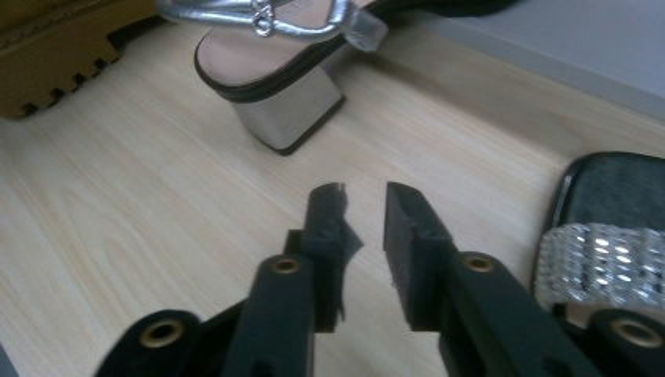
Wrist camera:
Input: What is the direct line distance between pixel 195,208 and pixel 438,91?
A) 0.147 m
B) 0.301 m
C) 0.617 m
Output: A
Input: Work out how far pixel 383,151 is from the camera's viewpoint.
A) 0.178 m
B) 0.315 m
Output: A
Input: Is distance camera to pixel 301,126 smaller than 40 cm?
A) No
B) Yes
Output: B
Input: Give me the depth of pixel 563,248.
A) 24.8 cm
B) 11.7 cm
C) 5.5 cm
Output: B
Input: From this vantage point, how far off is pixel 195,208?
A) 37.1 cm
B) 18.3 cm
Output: B
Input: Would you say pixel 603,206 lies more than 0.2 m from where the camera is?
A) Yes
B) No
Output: B
